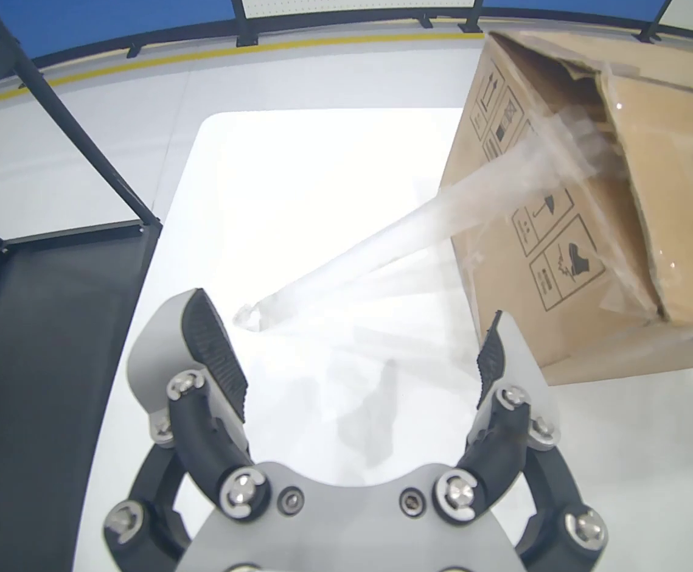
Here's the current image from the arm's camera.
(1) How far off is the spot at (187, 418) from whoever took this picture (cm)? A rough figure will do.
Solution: 7 cm
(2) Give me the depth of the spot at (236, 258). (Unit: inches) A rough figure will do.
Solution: 12 in
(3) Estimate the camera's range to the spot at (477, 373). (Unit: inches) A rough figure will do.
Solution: 10 in
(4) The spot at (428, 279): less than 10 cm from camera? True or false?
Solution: false
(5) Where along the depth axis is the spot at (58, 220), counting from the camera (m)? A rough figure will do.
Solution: 1.14 m
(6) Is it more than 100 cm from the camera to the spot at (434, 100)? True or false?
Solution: true
